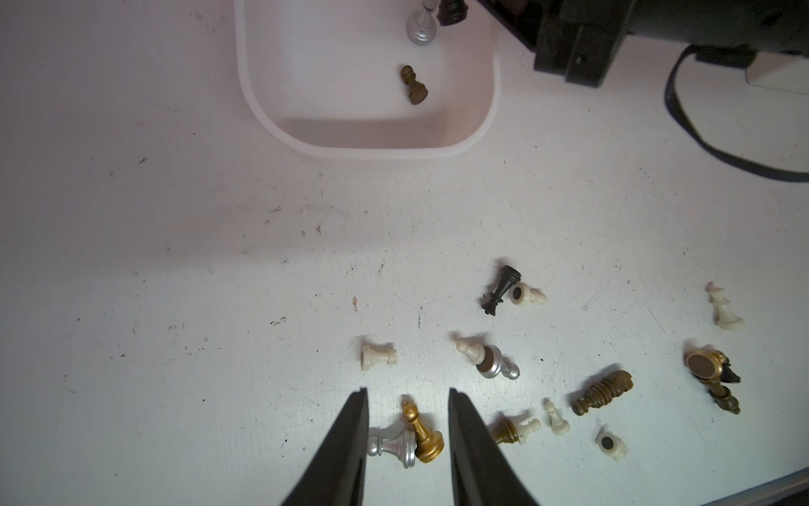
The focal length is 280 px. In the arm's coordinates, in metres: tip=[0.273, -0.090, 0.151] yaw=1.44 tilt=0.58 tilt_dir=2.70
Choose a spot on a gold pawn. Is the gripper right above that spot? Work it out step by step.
Gold pawn: pixel (422, 431)
Spot straight below the gripper: (373, 328)
Offset right in the image ≈ 0.038 m
Offset up in the image ≈ -0.075 m
Image right, in the arm's axes = (cos(yaw), sin(yaw)) = (cos(1.44), sin(1.44)) = (0.130, 0.991)
Image up, in the arm's axes = (-sin(yaw), cos(yaw)) = (-0.991, 0.130)
Move = offset right × image right + offset up × image up = 0.038 × (0.130, 0.991) + (-0.075) × (-0.991, 0.130) = (0.079, 0.028) m
Goal = tip + move = (0.273, -0.090) + (0.079, 0.028) = (0.352, -0.062) m
Distance to move = √(0.079² + 0.028²) = 0.084 m
Lined up (within 0.02 m)? 0.084 ≥ 0.02, so no
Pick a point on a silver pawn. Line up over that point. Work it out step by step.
Silver pawn: pixel (391, 445)
Spot straight below the gripper: (373, 328)
Offset right in the image ≈ 0.014 m
Offset up in the image ≈ -0.084 m
Image right, in the arm's axes = (cos(yaw), sin(yaw)) = (cos(1.44), sin(1.44)) = (0.130, 0.991)
Image up, in the arm's axes = (-sin(yaw), cos(yaw)) = (-0.991, 0.130)
Move = offset right × image right + offset up × image up = 0.014 × (0.130, 0.991) + (-0.084) × (-0.991, 0.130) = (0.085, 0.003) m
Goal = tip + move = (0.273, -0.090) + (0.085, 0.003) = (0.358, -0.087) m
Distance to move = √(0.085² + 0.003²) = 0.085 m
Already lined up (within 0.02 m)? 0.085 ≥ 0.02, so no
